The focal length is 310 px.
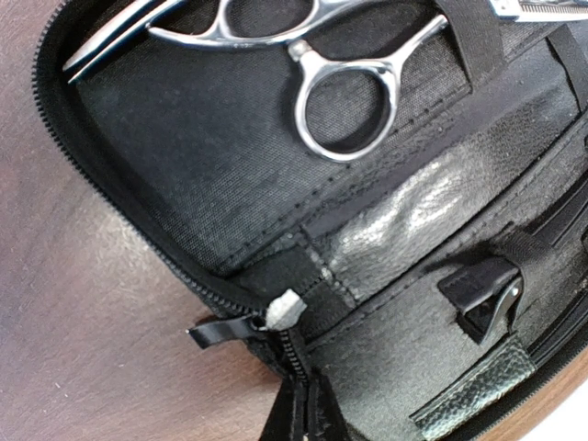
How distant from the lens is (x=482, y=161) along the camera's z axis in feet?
0.262

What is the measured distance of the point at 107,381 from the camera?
0.095 meters

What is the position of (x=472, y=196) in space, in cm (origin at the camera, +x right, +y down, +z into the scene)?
(5.1, -1.0, 8.2)

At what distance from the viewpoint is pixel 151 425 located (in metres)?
0.101

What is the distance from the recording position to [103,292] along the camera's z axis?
0.087m

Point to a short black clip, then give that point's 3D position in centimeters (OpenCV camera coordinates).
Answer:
(488, 299), at (5.6, 2.1, 7.9)

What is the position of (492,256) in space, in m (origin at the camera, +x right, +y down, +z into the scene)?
(0.060, 0.009, 0.084)

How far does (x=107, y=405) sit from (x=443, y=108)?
162 mm

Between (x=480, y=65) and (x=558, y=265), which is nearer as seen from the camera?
(x=480, y=65)

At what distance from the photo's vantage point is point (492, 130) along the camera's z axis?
78 millimetres

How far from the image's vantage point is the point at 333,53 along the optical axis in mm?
67

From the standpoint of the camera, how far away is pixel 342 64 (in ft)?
0.220

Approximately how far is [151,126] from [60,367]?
4.18 inches

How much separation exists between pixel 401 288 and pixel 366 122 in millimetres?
48

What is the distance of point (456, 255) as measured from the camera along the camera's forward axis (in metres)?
0.086

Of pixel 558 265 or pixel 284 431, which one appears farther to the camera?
pixel 558 265

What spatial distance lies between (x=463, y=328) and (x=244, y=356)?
0.073 m
